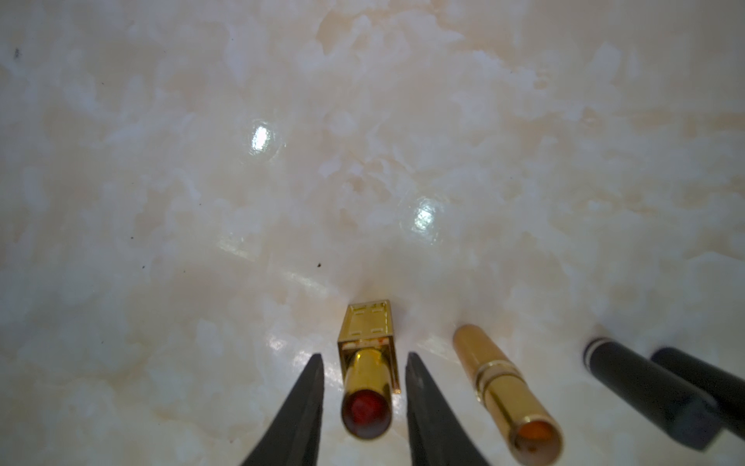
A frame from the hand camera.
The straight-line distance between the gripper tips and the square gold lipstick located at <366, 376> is 0.5 in.
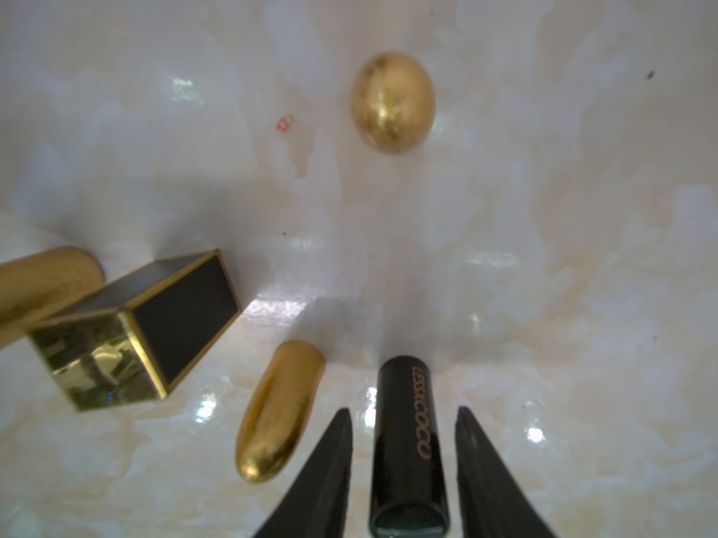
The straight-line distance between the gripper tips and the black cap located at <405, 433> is 0.5 in.
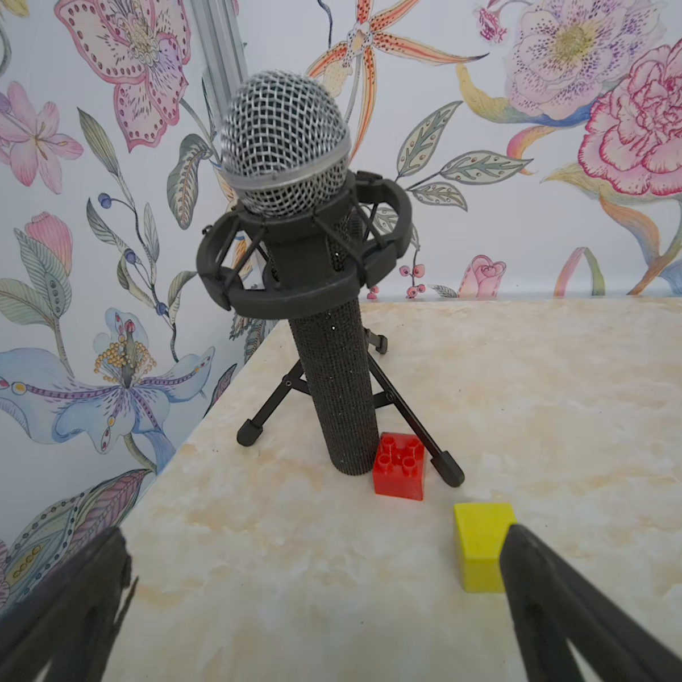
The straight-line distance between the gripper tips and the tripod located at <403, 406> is 7.0 in.
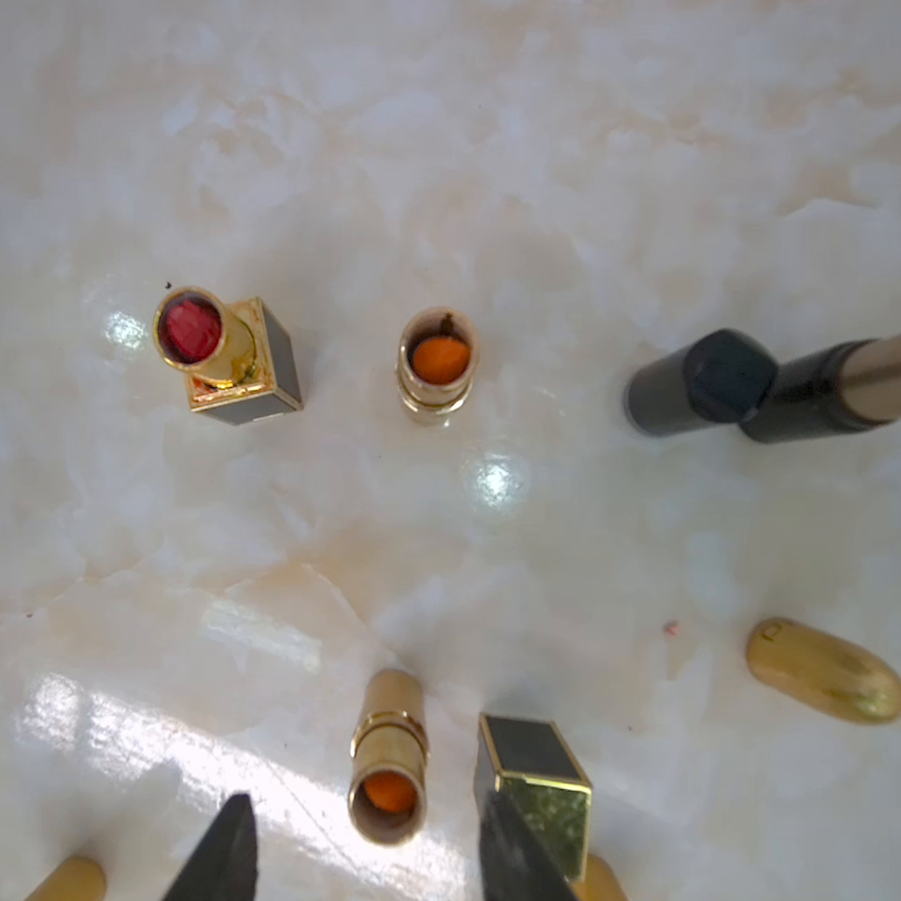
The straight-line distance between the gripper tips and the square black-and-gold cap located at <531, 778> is 2.4 in.
